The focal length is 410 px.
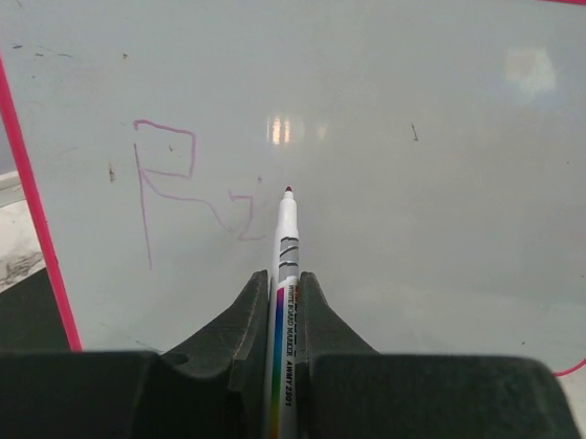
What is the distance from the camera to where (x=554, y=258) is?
277 millimetres

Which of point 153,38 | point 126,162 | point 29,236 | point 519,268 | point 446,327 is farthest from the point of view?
point 29,236

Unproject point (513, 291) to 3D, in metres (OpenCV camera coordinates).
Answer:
(0.160, 0.053, 0.291)

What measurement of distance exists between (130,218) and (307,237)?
94mm

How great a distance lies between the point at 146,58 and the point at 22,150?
0.068 m

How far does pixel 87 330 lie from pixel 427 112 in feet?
0.744

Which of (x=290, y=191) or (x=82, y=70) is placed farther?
(x=290, y=191)

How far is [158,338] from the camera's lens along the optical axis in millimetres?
258

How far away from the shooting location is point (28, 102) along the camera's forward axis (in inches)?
6.70

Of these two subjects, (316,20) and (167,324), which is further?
(167,324)

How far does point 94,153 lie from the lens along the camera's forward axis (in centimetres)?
18.7

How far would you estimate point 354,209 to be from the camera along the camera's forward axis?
227 millimetres

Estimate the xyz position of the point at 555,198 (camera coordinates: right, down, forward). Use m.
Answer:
(0.162, -0.013, 0.247)

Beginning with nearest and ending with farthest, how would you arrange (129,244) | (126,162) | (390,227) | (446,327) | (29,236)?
(126,162)
(129,244)
(390,227)
(446,327)
(29,236)

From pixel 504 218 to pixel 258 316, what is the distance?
0.205 metres

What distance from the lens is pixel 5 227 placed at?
0.393 meters

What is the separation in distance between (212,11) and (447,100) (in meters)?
0.116

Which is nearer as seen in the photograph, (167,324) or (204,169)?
(204,169)

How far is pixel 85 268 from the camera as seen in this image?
22.0 cm

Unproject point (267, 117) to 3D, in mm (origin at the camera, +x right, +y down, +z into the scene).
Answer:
(-11, -47, 191)

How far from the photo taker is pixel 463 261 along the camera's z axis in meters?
0.265

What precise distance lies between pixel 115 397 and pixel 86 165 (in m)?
0.179

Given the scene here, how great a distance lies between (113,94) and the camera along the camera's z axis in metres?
0.175
